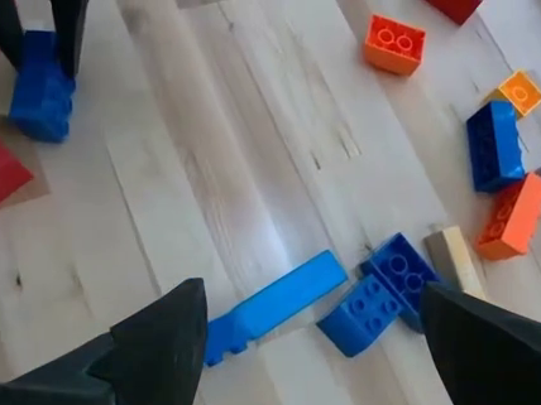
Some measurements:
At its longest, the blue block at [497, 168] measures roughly 6.8 centimetres.
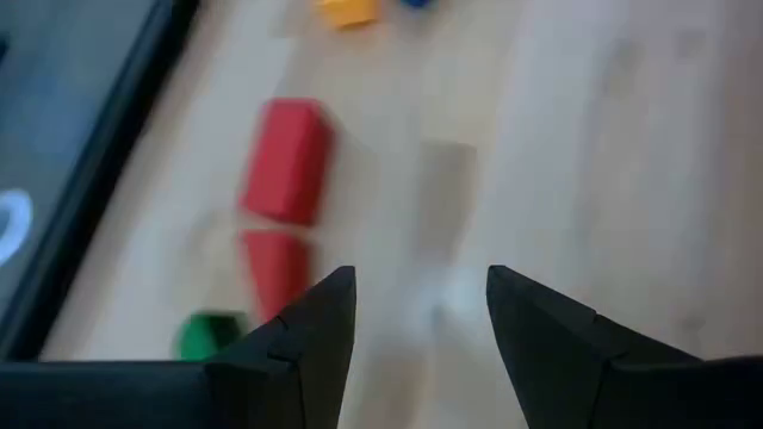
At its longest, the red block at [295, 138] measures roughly 6.3 centimetres.
